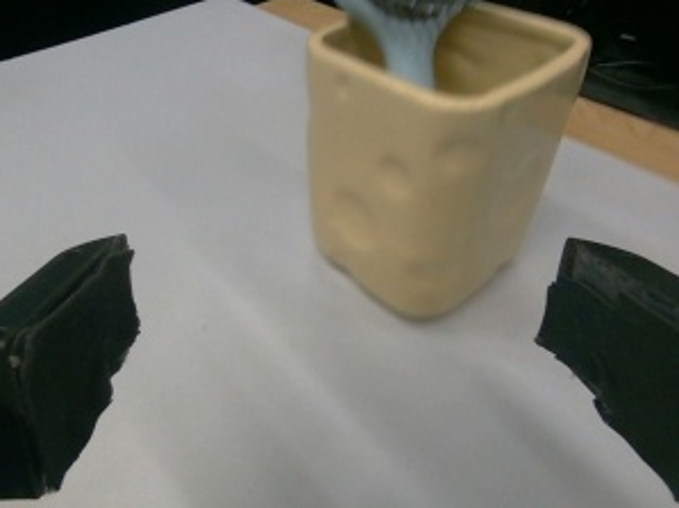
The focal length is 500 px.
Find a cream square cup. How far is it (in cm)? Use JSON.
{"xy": [437, 150], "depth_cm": 15.8}
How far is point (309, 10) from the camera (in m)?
0.57
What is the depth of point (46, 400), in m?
0.07
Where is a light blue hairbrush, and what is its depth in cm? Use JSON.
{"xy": [407, 3], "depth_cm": 19.0}
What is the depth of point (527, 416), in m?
0.19
